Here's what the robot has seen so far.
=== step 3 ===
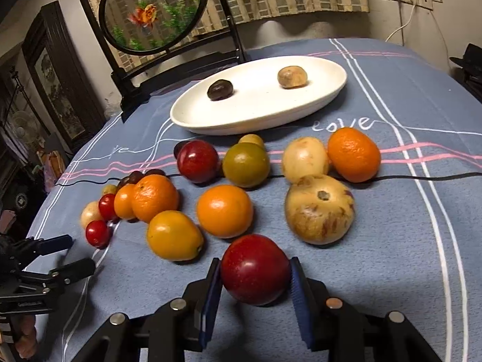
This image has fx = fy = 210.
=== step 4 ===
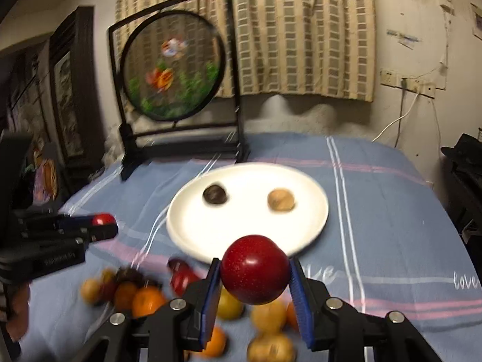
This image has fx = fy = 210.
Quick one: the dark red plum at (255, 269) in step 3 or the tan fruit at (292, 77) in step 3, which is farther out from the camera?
the tan fruit
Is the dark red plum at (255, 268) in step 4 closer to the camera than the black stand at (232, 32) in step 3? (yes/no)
yes
